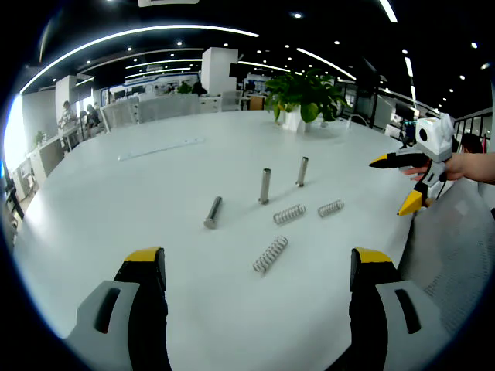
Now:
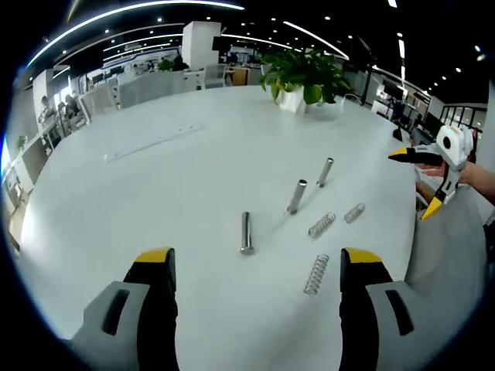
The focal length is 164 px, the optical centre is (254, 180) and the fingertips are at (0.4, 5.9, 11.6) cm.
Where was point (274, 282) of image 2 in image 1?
[227, 253]
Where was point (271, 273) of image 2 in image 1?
[227, 246]
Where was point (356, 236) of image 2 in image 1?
[328, 229]
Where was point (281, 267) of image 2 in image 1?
[238, 242]
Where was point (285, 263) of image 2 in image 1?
[243, 240]
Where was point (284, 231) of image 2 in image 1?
[251, 216]
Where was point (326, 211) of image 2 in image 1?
[297, 203]
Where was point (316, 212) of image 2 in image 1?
[289, 204]
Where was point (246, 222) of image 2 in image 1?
[217, 204]
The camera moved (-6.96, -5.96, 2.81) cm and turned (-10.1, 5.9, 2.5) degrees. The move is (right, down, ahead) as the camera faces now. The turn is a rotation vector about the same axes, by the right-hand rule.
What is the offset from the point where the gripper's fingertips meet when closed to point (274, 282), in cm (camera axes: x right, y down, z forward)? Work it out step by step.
In image 1: (227, 253)
Lens distortion: too large to triangulate
Depth ≈ 15.9 cm
Right of the camera ≈ 2.4 cm
Down from the camera ≈ 11.6 cm
From the fingertips = (right, down, depth) − fingertips = (2.4, 11.6, 15.9) − (0.4, 5.9, 11.6) = (2.0, 5.7, 4.3) cm
Between the fingers? no
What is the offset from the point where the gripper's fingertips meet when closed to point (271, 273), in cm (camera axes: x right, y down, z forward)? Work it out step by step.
In image 1: (227, 246)
Lens distortion: noticeable, but triangulation still works here
Without the rotation = (227, 246) rotated by (10.1, -5.9, -2.5) degrees = (213, 217)
Parallax in x = 213 − 271 = -58 px
Pixels from centre = 213 − 254 = -41 px
Depth = (focal length × move right − pixels from centre × move ahead) ÷ parallax = (164 × (-6.96) − (-41) × 2.81) ÷ (-58) = (-1141.44 − (-115.21)) ÷ (-58) = -1026.23 ÷ (-58) = 17.7 cm
Right of the camera ≈ 2.2 cm
Down from the camera ≈ 11.5 cm
From the fingertips = (right, down, depth) − fingertips = (2.2, 11.5, 17.7) − (0.4, 5.9, 11.6) = (1.8, 5.6, 6.1) cm
Between the fingers? no
